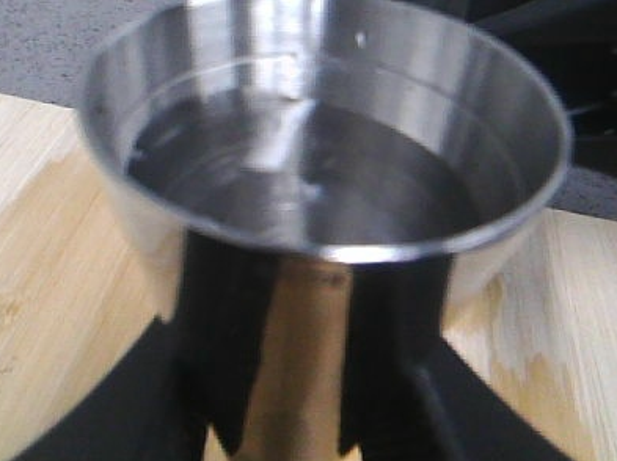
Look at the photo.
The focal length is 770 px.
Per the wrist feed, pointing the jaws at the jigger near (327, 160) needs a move up.
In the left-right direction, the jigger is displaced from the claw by 5 millimetres right.
